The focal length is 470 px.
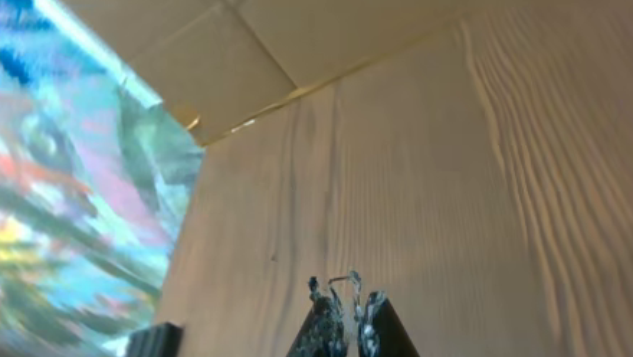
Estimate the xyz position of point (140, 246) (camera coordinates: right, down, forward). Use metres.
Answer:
(-0.397, 0.154, 1.079)

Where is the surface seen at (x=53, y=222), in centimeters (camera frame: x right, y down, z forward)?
(-56.6, 9.4, 103.7)

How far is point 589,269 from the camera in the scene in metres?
0.325

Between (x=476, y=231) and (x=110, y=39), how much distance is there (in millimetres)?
590

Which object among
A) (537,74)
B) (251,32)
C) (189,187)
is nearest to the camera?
(537,74)

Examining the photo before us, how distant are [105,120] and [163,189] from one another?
0.180 meters

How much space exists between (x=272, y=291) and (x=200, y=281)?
0.127 metres

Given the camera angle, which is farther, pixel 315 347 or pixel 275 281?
pixel 275 281

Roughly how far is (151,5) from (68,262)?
0.756m

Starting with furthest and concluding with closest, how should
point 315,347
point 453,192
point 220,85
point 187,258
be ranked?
point 220,85, point 187,258, point 453,192, point 315,347

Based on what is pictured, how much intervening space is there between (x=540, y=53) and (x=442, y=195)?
19.8 cm

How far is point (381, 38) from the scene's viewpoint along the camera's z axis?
0.662m

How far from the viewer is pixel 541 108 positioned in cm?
44.4

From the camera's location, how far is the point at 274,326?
1.531 ft

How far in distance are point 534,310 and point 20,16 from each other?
2.483 feet

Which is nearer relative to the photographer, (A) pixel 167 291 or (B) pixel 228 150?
(A) pixel 167 291

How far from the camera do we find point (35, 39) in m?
0.712

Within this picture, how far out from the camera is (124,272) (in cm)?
116.4

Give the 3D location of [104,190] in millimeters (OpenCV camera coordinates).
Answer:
(-421, 24, 950)

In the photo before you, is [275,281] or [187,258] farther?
[187,258]

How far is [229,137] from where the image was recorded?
31.11 inches

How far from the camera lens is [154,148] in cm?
85.8

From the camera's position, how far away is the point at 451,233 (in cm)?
41.4
